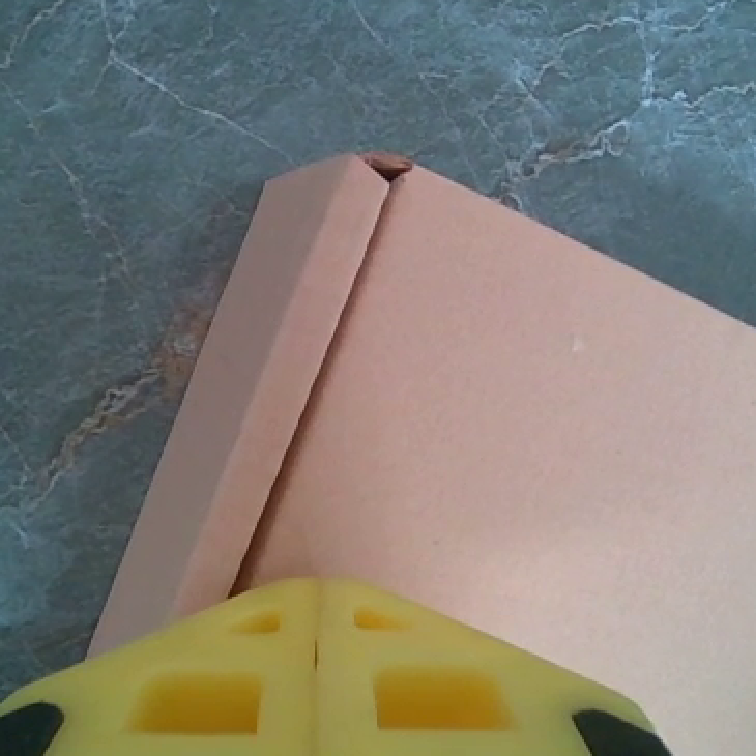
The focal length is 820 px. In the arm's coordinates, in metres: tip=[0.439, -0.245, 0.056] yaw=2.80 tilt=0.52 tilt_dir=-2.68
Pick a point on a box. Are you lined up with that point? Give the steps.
Box: at (446, 409)
Spot straight below the gripper: (223, 512)
Gap right in the picture ~ 0.017 m
Gap up in the picture ~ 0.023 m
Picture right, in the arm's axes = (cos(yaw), sin(yaw)) = (cos(2.80), sin(2.80)) = (-0.942, 0.335)
Picture up, in the arm's axes = (-sin(yaw), cos(yaw)) = (-0.335, -0.942)
Move = gap right * picture right + gap up * picture up = 0.017 * (-0.942, 0.335) + 0.023 * (-0.335, -0.942) = (-0.024, -0.016) m
New position = tip + move = (0.439, -0.245) + (-0.024, -0.016) = (0.415, -0.261) m
Distance to move = sqrt((-0.024)**2 + (-0.016)**2) = 0.029 m
Lined up (within 0.02 m)? 0.029 >= 0.02, so no
